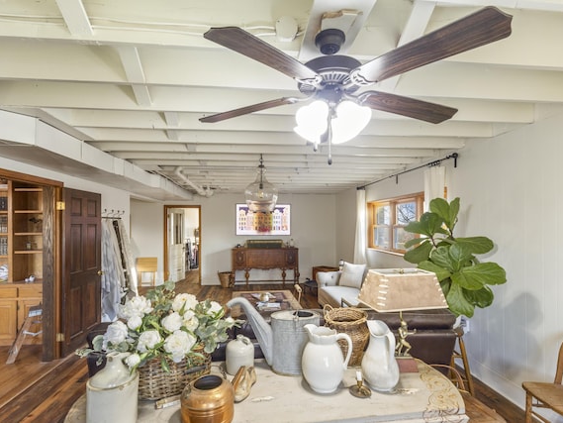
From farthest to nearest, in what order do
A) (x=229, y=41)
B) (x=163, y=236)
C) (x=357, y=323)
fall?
(x=163, y=236)
(x=357, y=323)
(x=229, y=41)

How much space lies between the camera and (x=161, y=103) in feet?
6.89

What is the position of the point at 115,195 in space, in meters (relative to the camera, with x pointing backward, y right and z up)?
(-4.97, -2.56, 0.24)

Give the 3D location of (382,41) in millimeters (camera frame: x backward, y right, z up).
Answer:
(-1436, 452, 763)

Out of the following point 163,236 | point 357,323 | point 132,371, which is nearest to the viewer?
point 132,371

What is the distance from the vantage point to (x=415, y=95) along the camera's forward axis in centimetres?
188

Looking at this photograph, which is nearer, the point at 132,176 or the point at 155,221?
the point at 132,176

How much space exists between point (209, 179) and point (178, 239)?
137 inches

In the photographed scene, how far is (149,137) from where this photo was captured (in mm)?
2841

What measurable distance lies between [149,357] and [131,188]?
431 cm

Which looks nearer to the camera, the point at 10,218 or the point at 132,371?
the point at 132,371

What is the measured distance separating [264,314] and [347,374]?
6.01ft

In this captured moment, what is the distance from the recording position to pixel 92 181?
4.26 m

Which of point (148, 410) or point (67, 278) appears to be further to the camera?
point (67, 278)

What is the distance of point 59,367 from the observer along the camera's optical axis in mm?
3189

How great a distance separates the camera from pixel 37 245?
13.1 feet

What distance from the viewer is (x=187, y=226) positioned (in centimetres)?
1069

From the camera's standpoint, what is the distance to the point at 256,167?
4.08 meters

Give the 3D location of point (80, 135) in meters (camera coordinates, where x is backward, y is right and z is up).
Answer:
(-2.73, -1.70, 0.65)

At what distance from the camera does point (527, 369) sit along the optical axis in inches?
97.8

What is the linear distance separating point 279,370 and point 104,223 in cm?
405

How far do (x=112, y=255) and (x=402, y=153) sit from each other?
412 cm

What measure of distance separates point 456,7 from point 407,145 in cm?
192
